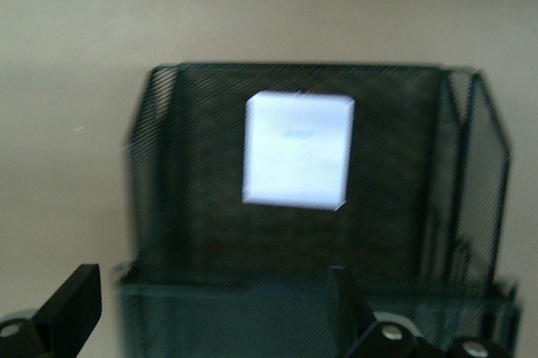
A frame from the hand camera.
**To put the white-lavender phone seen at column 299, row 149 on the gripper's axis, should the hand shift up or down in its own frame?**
up

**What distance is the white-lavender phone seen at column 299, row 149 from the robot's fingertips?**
5.6 inches

